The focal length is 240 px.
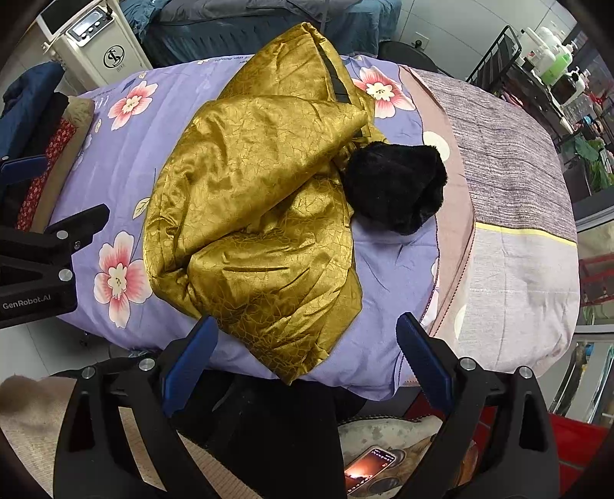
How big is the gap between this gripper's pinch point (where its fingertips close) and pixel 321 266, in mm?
151

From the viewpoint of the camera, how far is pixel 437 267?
369mm

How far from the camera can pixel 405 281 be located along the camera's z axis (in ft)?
1.201

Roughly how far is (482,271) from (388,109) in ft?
1.279

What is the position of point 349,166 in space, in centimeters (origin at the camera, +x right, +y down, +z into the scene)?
(6.9, -12.4, 33.9)

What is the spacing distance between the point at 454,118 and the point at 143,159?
2.337 ft

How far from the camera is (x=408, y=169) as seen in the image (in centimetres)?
30.3

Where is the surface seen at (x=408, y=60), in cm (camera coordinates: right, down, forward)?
(52.6, -94.1, 81.1)

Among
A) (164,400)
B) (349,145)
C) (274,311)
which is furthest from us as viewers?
(349,145)

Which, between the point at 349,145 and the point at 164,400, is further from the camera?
the point at 349,145

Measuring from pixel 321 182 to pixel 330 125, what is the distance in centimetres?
8.4

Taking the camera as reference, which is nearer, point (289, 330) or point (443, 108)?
point (289, 330)

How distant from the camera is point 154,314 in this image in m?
0.341

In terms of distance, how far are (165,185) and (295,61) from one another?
0.315 metres

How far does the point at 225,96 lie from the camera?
38.3 cm

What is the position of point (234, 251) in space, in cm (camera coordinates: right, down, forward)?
(-8.2, 0.6, 27.0)

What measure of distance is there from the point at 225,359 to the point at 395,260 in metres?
0.312

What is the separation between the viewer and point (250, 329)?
0.265 metres

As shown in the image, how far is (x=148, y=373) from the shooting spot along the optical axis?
5.9 centimetres

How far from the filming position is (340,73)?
332mm

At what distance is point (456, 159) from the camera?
0.402 m

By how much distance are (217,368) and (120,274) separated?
275 mm

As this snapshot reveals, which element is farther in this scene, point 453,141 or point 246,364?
point 453,141

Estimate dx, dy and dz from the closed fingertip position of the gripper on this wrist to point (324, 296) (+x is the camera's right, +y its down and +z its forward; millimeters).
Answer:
(22, 23, 147)

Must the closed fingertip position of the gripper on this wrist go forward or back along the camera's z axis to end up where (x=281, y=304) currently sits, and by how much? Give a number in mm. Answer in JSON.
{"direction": "forward", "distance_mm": 136}

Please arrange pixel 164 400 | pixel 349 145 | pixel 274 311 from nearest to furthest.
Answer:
pixel 164 400, pixel 274 311, pixel 349 145

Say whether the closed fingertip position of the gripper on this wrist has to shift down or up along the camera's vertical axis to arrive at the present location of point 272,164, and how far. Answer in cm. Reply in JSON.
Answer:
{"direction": "up", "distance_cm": 14.0}
